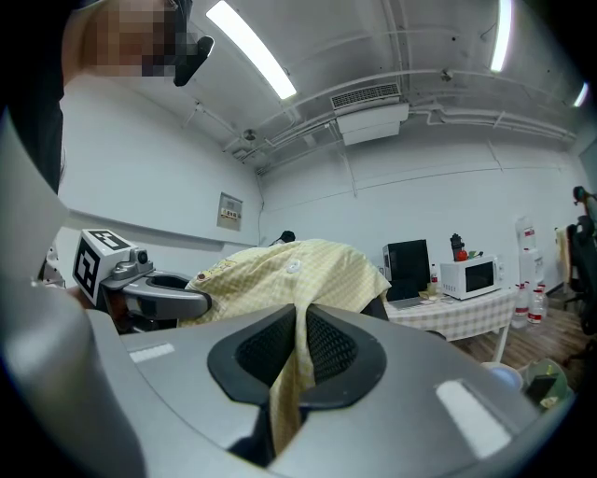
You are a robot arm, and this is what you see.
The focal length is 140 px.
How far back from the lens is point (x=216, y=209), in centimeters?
195.3 centimeters from the camera.
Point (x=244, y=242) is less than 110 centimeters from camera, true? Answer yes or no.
No.
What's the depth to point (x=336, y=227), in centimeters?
Around 206.6 centimeters.
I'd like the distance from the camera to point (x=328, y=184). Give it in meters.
2.218 meters.
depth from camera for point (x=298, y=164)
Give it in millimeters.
Roughly 2565 millimeters from the viewpoint.
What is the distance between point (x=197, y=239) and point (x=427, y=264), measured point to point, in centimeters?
Just about 272.2 centimeters.
